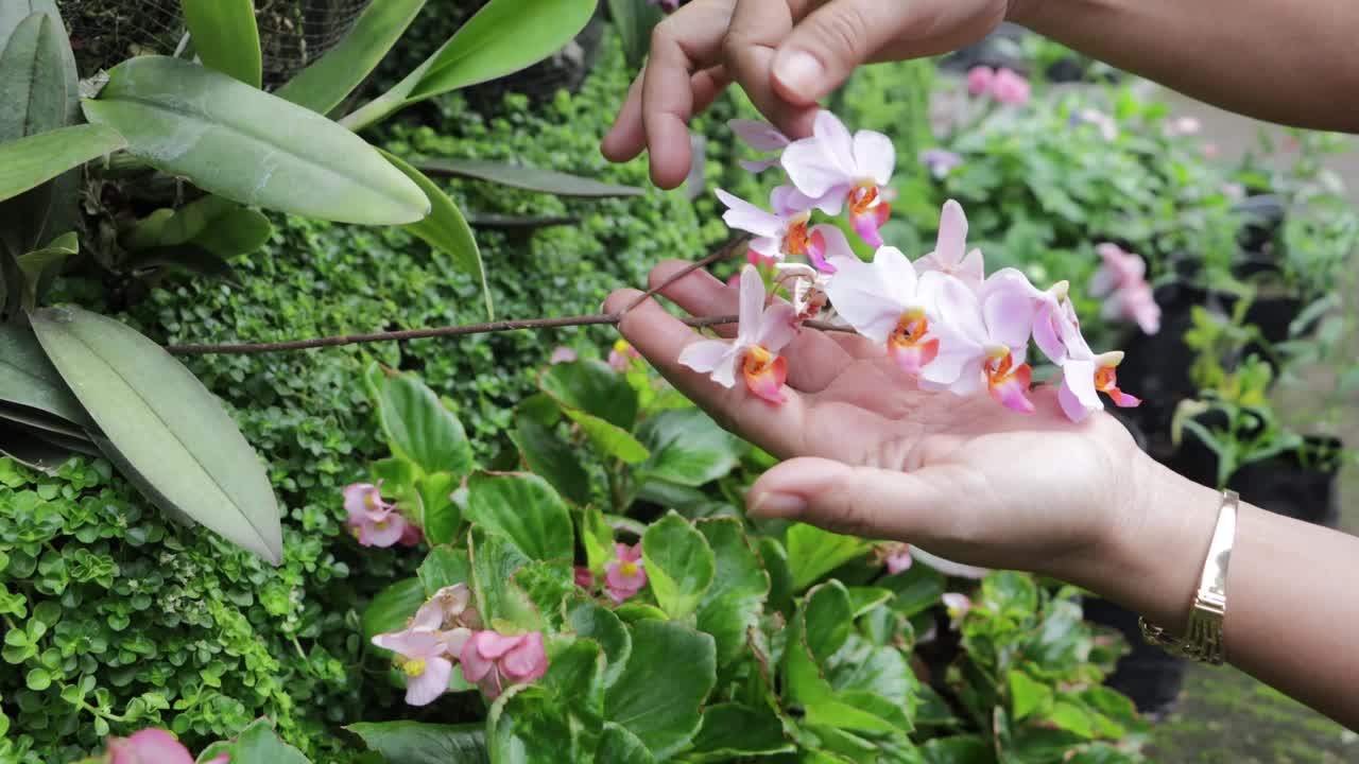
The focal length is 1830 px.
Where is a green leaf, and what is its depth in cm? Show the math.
Location: (252, 145)
Edge pixels: (105, 88), (428, 211)
Apparent span = sqrt((428 - 105)**2 + (211 - 88)**2) = 346 px
Real span ~ 9.4 cm
Depth = focal length * real span / apparent span = 1830 * 9.4 / 346 = 49.7 cm
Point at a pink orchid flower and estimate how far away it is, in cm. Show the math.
Location: (983, 343)
Edge pixels: (960, 280), (994, 399)
Apparent span = sqrt((994 - 960)**2 + (399 - 280)**2) = 124 px
Real span ~ 3.2 cm
Depth = focal length * real span / apparent span = 1830 * 3.2 / 124 = 47.2 cm
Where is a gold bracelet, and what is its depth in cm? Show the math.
Location: (1206, 597)
Edge pixels: (1185, 657), (1236, 492)
Apparent span = sqrt((1236 - 1185)**2 + (657 - 492)**2) = 173 px
Real span ~ 4.6 cm
Depth = focal length * real span / apparent span = 1830 * 4.6 / 173 = 48.7 cm
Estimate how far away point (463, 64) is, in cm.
61.9
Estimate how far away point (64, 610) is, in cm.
47.5
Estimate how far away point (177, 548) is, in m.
0.495
